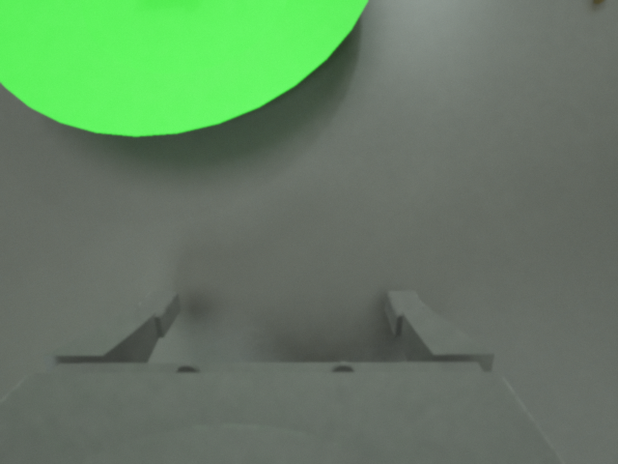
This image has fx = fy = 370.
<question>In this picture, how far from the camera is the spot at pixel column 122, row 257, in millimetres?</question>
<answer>Approximately 149 mm.</answer>
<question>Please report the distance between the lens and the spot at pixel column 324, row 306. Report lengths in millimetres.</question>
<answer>Approximately 138 mm.</answer>
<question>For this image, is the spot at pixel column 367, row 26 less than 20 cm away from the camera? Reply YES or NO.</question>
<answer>YES.</answer>
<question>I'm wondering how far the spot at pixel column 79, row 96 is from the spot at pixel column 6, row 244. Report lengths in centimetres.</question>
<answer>Approximately 6.9 cm.</answer>
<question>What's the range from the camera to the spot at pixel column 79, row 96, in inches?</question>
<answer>Approximately 5.9 in.</answer>
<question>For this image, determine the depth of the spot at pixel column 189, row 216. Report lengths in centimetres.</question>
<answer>Approximately 15.1 cm.</answer>
